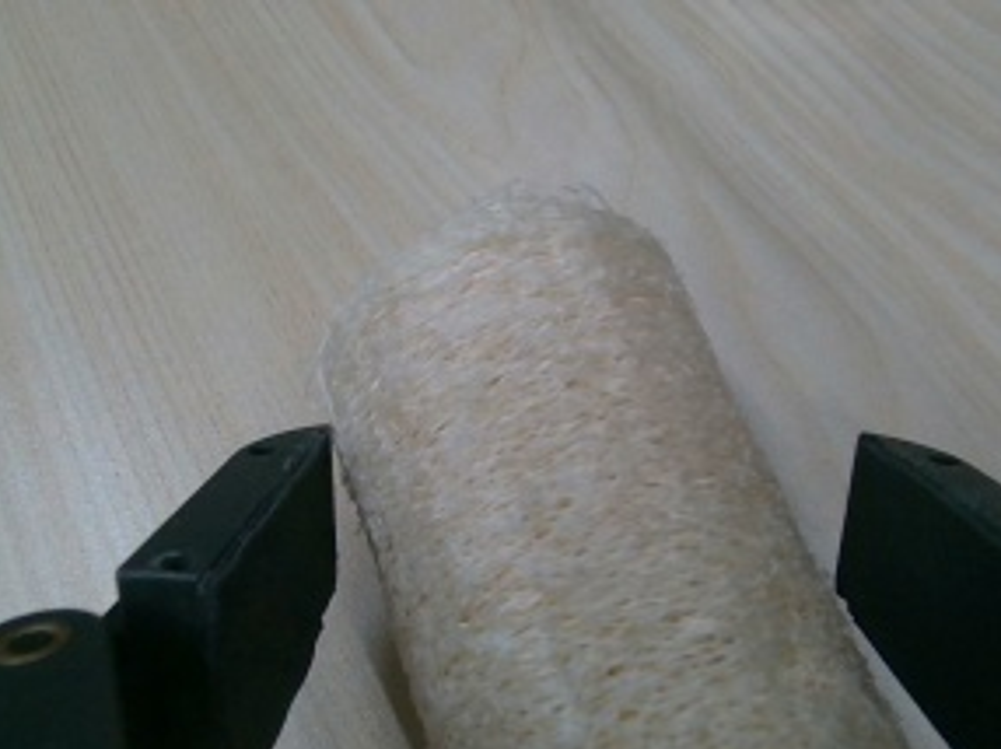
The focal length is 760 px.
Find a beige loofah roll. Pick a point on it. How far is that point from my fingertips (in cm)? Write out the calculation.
Where the fingertips would meet: at (573, 464), depth: about 11.2 cm
Beige loofah roll: at (652, 708), depth: about 6.5 cm
Ahead = object depth - fingertip depth = 6.5 - 11.2 = -4.7 cm
Right of the fingertips: about 0.3 cm
Down from the fingertips: about 1.8 cm
Straight-line distance = sqrt(ahead^2 + right^2 + down^2) = sqrt((-4.7)^2 + 0.3^2 + 1.8^2) = 5.0 cm
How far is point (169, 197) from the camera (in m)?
0.151
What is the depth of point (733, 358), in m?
0.133
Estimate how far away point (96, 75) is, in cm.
16.6
